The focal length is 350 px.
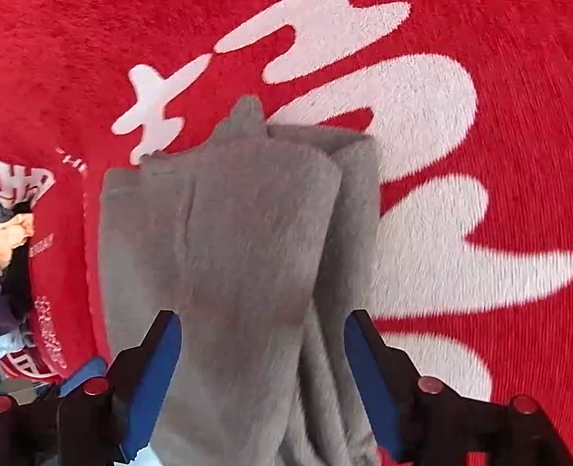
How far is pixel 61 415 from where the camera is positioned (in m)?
0.059

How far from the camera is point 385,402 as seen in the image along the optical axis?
80 millimetres

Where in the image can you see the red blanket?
[523, 15]

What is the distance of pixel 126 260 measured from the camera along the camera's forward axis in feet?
0.742

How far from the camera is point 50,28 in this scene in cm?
21.7

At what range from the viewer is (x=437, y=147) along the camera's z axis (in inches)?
5.85

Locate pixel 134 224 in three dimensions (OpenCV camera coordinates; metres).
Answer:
(-0.107, -0.006, 0.229)

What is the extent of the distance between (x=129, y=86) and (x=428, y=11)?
294 millimetres

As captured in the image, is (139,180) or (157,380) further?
(139,180)

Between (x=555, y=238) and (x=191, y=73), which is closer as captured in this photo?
(x=555, y=238)

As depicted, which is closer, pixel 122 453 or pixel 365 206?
pixel 122 453

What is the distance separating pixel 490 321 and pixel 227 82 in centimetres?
22.6

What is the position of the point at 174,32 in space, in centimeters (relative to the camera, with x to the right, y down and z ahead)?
(-9.4, -17.3, 25.3)

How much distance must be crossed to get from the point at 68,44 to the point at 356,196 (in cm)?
29.8

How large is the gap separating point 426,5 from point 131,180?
0.236 m

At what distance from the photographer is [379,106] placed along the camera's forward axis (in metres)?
0.165

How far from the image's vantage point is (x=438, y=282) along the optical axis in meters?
0.150

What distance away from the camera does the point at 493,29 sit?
0.123 meters
